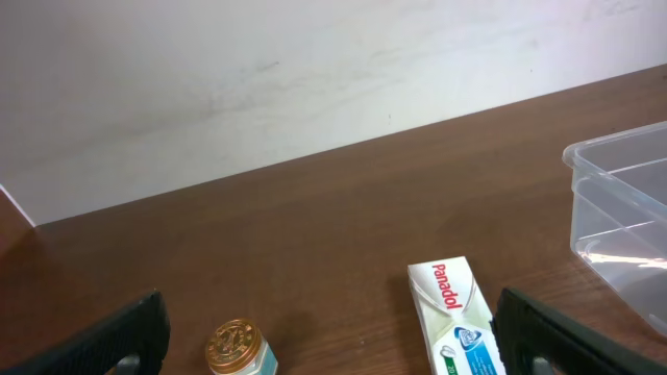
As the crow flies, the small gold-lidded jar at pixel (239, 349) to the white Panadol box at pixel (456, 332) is 15.2 centimeters.
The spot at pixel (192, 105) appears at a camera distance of 58.2 centimeters.
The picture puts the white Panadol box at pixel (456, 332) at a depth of 23.3 centimeters.
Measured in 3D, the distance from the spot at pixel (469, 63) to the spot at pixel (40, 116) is 74.3 centimeters.
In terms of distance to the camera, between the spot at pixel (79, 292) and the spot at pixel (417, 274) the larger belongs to the spot at pixel (79, 292).
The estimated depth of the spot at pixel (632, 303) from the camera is 25.0 centimeters.
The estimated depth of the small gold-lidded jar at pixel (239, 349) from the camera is 23.4 centimeters.
